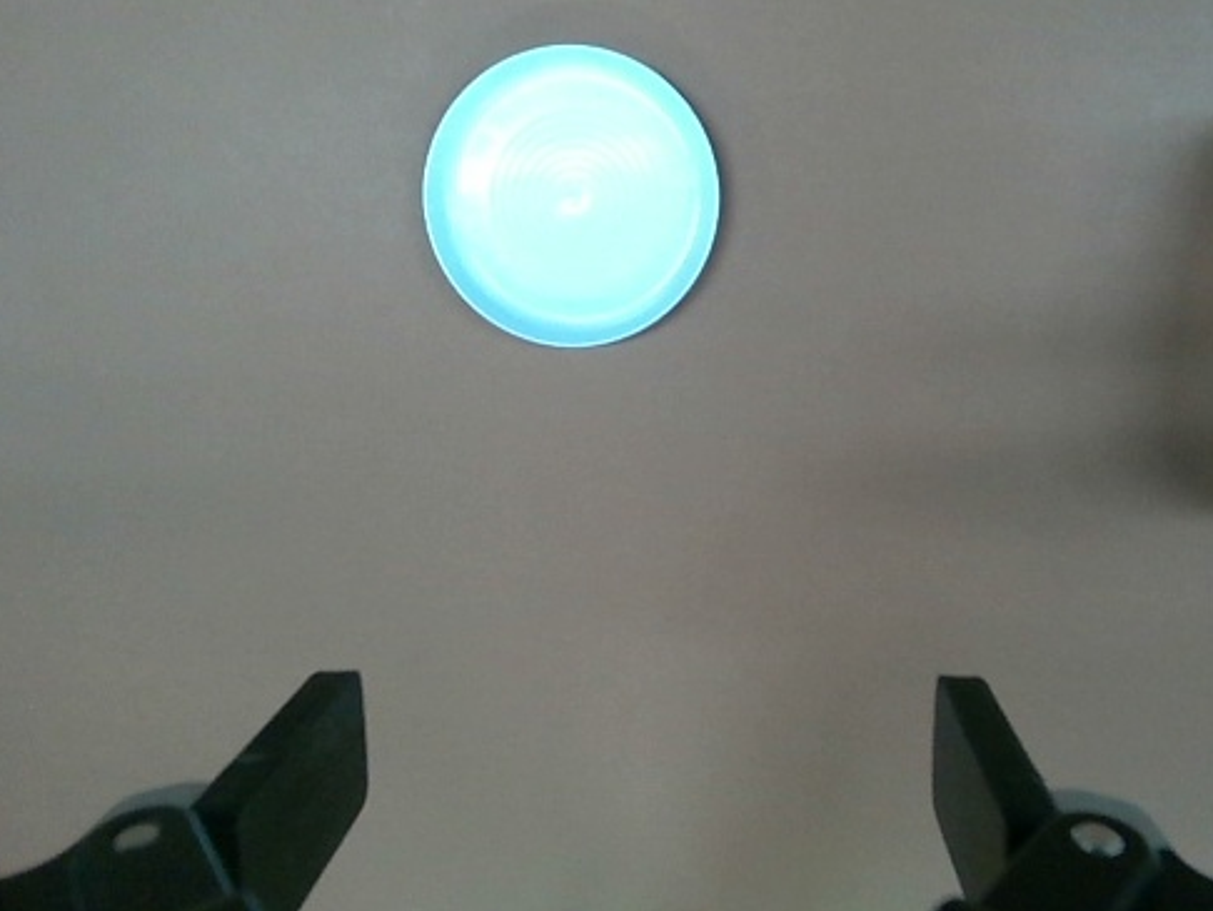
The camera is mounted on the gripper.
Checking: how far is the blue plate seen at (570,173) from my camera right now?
About 0.60 metres.
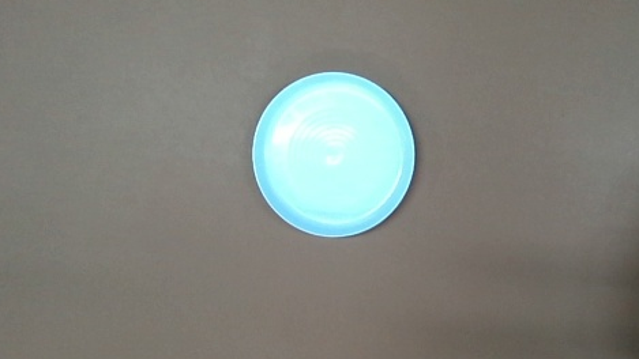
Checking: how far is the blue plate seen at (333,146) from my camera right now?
About 0.61 metres.
